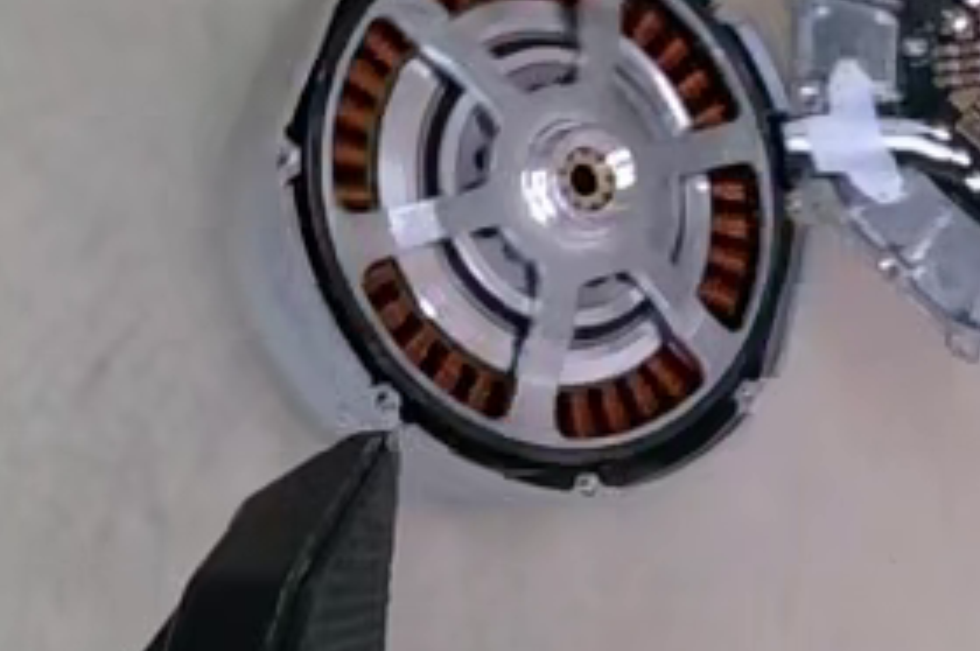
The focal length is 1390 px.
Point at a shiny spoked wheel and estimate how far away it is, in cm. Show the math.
Position in the image: (551, 239)
Edges: (303, 149), (790, 230)
Size in the image = √((790 − 303)² + (230 − 149)²) = 494 px
Actual size ≈ 7.3 cm
Depth = focal length × actual size / size in the image = 1390 × 7.3 / 494 = 20.5 cm
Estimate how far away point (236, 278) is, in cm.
19.7
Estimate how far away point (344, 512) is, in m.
0.09
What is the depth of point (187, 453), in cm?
19.1
